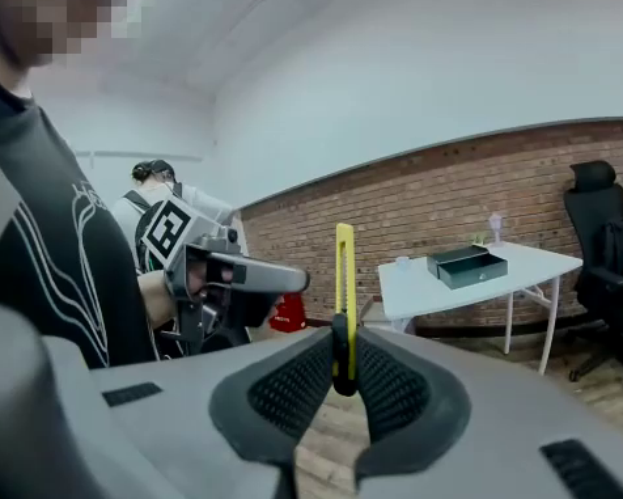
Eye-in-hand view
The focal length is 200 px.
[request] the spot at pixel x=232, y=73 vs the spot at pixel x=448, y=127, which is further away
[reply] The spot at pixel x=232, y=73.
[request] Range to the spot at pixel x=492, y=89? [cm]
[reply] 62.2 centimeters.
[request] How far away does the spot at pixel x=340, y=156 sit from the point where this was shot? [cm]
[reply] 131.0 centimeters.
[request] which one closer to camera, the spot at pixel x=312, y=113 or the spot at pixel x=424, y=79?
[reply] The spot at pixel x=424, y=79.
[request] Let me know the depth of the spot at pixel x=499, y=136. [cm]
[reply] 75.9 centimeters.
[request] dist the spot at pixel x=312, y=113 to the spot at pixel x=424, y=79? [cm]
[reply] 88.0 centimeters.
